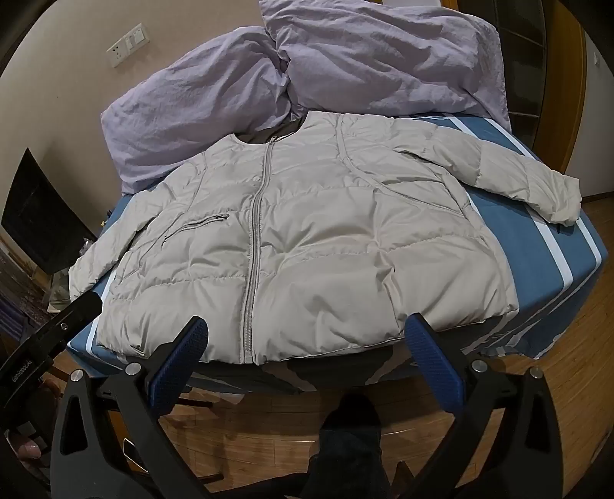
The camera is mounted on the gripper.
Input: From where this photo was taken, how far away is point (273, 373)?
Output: roughly 22.4 centimetres
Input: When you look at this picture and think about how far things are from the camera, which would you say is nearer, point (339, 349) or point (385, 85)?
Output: point (339, 349)
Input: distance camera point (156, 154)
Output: roughly 52.4 centimetres
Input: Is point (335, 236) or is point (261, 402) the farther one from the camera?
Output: point (261, 402)
